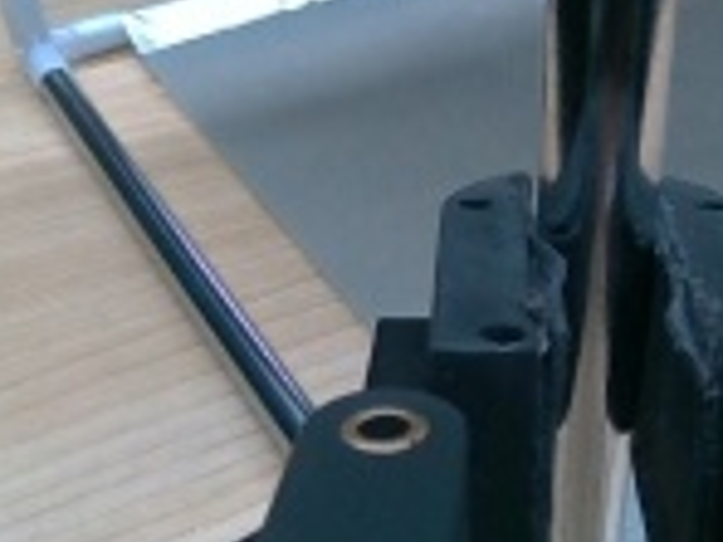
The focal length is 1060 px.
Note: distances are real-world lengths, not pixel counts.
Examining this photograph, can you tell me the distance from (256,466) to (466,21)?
0.610 feet

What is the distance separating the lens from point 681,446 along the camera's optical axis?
0.080 m

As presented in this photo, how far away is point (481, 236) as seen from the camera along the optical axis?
0.307 feet

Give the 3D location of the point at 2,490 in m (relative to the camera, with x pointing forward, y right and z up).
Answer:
(0.211, -0.067, -0.041)

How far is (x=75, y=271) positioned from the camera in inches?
10.18

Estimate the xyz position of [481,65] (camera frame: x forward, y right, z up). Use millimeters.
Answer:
(321, 37, 63)

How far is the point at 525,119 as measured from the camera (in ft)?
0.968

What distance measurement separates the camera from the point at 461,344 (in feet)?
0.258

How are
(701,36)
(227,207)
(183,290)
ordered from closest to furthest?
(183,290)
(227,207)
(701,36)

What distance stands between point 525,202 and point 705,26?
10.22 inches

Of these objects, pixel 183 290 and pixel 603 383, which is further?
pixel 183 290

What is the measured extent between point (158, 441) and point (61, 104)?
0.137m

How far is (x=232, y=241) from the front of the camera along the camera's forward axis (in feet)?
0.861

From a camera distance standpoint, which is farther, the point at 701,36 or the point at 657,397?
the point at 701,36

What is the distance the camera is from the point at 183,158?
0.293 meters

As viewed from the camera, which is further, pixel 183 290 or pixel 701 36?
pixel 701 36

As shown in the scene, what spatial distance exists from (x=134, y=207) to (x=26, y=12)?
10.9cm

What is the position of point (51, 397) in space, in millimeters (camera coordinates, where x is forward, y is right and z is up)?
(228, -63, -26)

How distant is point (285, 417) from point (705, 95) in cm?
16.3

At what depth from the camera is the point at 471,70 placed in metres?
0.318

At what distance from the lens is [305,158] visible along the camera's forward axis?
28.8cm

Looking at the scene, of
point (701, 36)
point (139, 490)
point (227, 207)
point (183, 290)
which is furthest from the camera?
point (701, 36)
